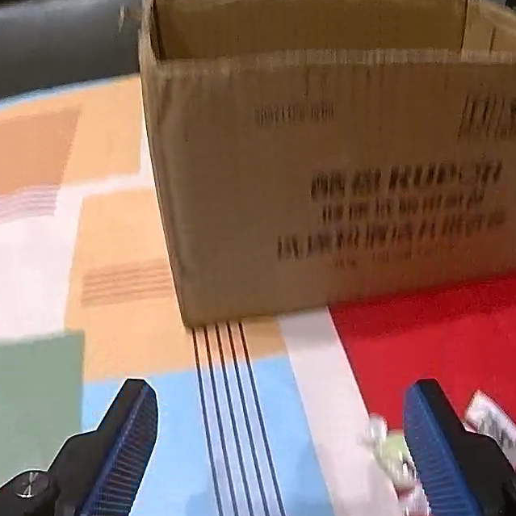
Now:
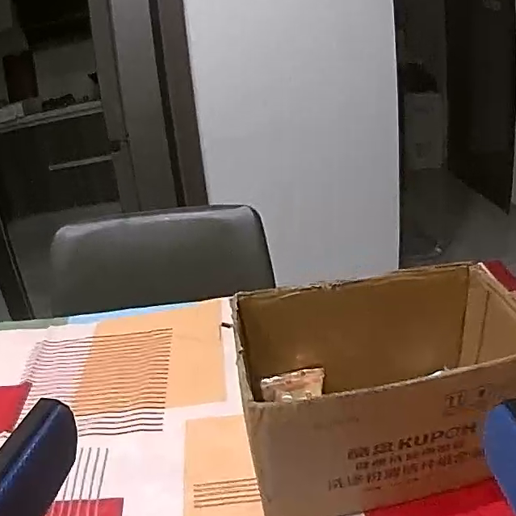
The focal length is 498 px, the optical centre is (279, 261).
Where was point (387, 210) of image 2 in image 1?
hidden
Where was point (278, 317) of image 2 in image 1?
[208, 28]
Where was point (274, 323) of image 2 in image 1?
[203, 35]
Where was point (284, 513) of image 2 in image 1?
[208, 301]
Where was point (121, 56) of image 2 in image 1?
out of view
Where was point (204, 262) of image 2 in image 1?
[129, 41]
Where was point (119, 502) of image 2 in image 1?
out of view
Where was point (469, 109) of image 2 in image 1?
out of view
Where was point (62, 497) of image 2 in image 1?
out of view
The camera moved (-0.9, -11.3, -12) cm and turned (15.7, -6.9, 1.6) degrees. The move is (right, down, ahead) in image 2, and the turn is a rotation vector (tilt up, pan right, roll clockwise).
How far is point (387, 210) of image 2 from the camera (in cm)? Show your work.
In image 1: hidden, so can't triangulate
Depth ≈ 156.3 cm
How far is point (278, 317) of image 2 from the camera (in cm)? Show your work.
In image 1: (208, 28)
Lens distortion: too large to triangulate
Depth ≈ 44.9 cm
